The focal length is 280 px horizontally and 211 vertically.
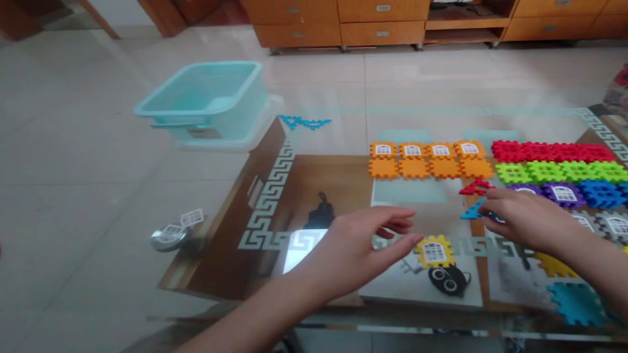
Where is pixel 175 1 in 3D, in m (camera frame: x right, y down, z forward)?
(-1.072, -1.775, 2.081)

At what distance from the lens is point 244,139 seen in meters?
0.639

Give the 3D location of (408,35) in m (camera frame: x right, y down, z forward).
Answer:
(0.564, -1.127, 1.454)

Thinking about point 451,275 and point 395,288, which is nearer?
point 451,275

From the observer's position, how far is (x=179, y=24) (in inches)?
89.05

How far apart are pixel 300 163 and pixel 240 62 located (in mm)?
499

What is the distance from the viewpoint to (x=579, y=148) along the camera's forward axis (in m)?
0.437

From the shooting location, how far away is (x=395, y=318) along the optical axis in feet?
2.428

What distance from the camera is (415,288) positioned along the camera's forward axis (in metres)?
0.584

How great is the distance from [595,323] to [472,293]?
23.7 centimetres

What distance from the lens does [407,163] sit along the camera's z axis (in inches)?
19.83

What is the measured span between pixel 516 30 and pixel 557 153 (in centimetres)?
153.7

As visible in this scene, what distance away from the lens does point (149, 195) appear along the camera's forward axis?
4.267 ft

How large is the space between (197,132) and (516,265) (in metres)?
0.800

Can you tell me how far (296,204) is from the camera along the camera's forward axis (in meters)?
0.893

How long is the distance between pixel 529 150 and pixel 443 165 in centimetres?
17.4

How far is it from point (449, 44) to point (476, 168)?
5.340 ft

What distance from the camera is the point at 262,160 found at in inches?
31.06

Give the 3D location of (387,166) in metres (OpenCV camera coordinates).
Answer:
(0.136, -0.024, 0.504)
